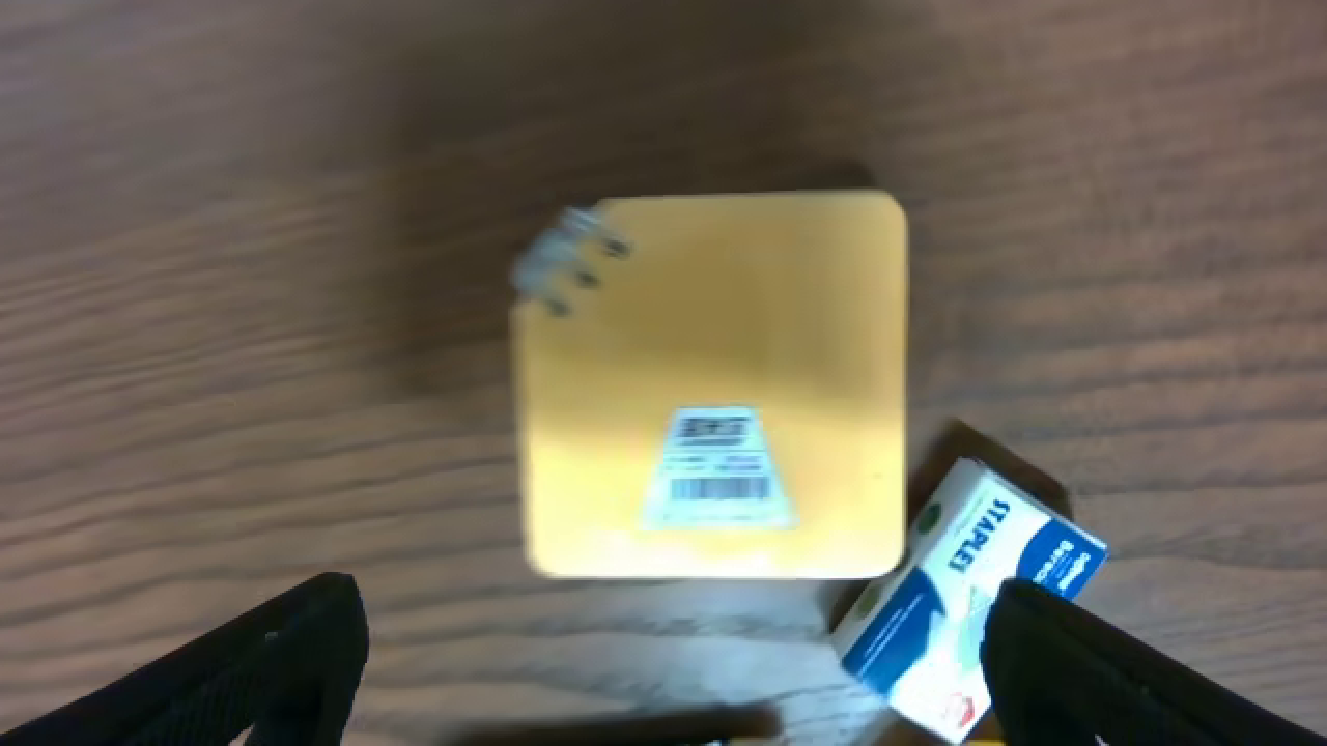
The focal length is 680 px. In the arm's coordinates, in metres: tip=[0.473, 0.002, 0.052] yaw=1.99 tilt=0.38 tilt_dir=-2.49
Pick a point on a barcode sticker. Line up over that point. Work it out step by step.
Barcode sticker: pixel (716, 488)
Going straight down, the gripper lands at: (684, 513)
Error right in the picture ≈ 0.006 m
Error up in the picture ≈ 0.006 m
Picture right, in the arm's axes = (cos(yaw), sin(yaw)) = (cos(1.99), sin(1.99)) = (-0.407, 0.913)
Picture up, in the arm's axes = (-sin(yaw), cos(yaw)) = (-0.913, -0.407)
Move = error right · picture right + error up · picture up = 0.006 · (-0.407, 0.913) + 0.006 · (-0.913, -0.407) = (-0.008, 0.003) m
Target = tip + move = (0.473, 0.002) + (-0.008, 0.003) = (0.465, 0.005) m
Distance to move = √((-0.008)² + 0.003²) = 0.009 m
Lined up before the move (within 0.02 m)? 0.009 < 0.02, so yes
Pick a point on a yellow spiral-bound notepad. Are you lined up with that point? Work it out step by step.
Yellow spiral-bound notepad: pixel (712, 309)
Going straight down, the gripper lands at: (684, 513)
Error right in the picture ≈ 0.005 m
Error up in the picture ≈ 0.043 m
Picture right, in the arm's axes = (cos(yaw), sin(yaw)) = (cos(1.99), sin(1.99)) = (-0.407, 0.913)
Picture up, in the arm's axes = (-sin(yaw), cos(yaw)) = (-0.913, -0.407)
Move = error right · picture right + error up · picture up = 0.005 · (-0.407, 0.913) + 0.043 · (-0.913, -0.407) = (-0.041, -0.013) m
Target = tip + move = (0.473, 0.002) + (-0.041, -0.013) = (0.432, -0.011) m
Distance to move = √((-0.041)² + (-0.013)²) = 0.043 m
Lined up (within 0.02 m)? 0.043 ≥ 0.02, so no
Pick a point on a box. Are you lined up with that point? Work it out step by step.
Box: pixel (987, 537)
Going straight down, the gripper lands at: (684, 513)
Error right in the picture ≈ 0.061 m
Error up in the picture ≈ -0.002 m
Picture right, in the arm's axes = (cos(yaw), sin(yaw)) = (cos(1.99), sin(1.99)) = (-0.407, 0.913)
Picture up, in the arm's axes = (-sin(yaw), cos(yaw)) = (-0.913, -0.407)
Move = error right · picture right + error up · picture up = 0.061 · (-0.407, 0.913) + (-0.002) · (-0.913, -0.407) = (-0.023, 0.057) m
Target = tip + move = (0.473, 0.002) + (-0.023, 0.057) = (0.450, 0.059) m
Distance to move = √((-0.023)² + 0.057²) = 0.061 m
Lined up (within 0.02 m)? 0.061 ≥ 0.02, so no
